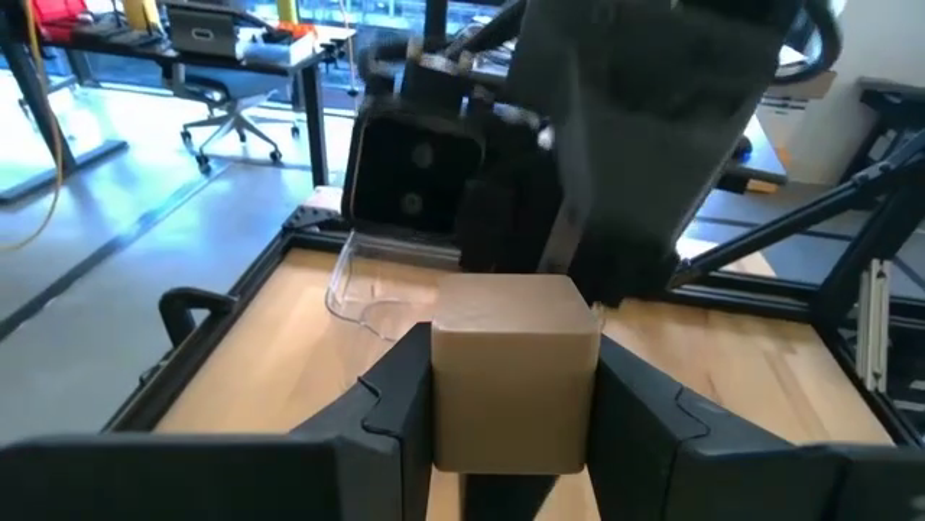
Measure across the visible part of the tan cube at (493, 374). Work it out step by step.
Physical size ≈ 2.8 cm
Edge pixels: (434, 374), (593, 374)
Size in pixels = 593 - 434 = 159 px
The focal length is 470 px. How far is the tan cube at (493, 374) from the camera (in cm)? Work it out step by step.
Distance from the camera = focal length * physical size / size in pixels = 470 * 2.8 / 159 = 8.3 cm
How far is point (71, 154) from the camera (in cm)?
250.3
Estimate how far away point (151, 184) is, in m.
2.472
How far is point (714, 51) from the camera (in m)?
0.117
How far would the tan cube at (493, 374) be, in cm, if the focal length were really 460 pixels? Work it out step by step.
Distance from the camera = focal length * physical size / size in pixels = 460 * 2.8 / 159 = 8.1 cm
